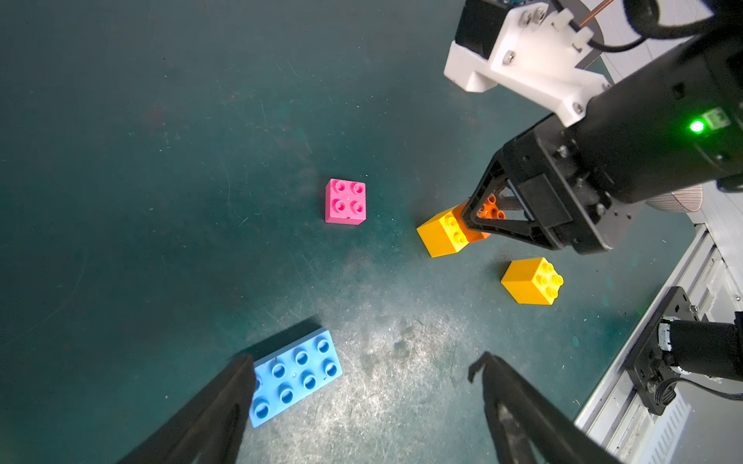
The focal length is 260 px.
Only counting the approach direction, the blue brick near 298,369 is forward of the fingertip plane by 5.3 centimetres.
Only counting the approach direction, the yellow brick near 532,282 is forward of the fingertip plane by 13.7 centimetres.
Only counting the approach direction, the pink square studded plastic brick near 344,194 is forward of the fingertip plane by 14.1 centimetres.
To line the gripper up with the yellow brick near 532,282, it needs to move 15.7 centimetres to the right.
Taken left-right from the claw, the blue brick near 298,369 is located 4.7 centimetres to the left.
The pink square studded plastic brick near 344,194 is positioned to the gripper's left.
